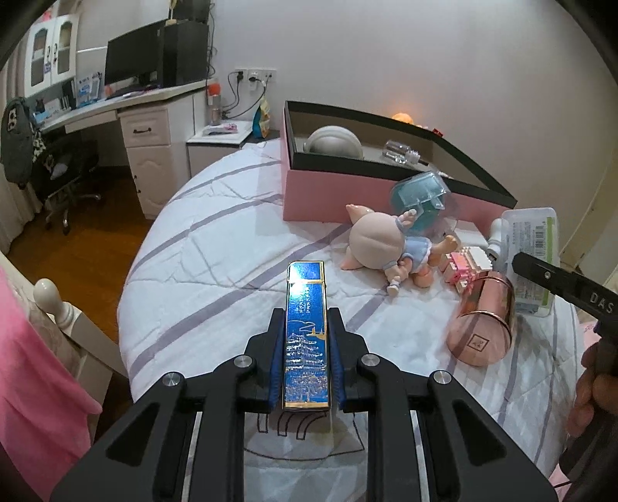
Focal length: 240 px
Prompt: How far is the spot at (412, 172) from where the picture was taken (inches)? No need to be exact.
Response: The depth is 7 in.

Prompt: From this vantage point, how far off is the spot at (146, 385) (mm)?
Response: The camera is 87 mm from the spot at (146, 385).

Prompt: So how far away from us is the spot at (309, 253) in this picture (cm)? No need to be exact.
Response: Its depth is about 17 cm.

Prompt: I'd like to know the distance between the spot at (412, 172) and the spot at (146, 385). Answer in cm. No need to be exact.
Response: ~23 cm

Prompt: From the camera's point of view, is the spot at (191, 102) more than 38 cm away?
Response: Yes

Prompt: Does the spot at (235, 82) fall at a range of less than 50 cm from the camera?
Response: No

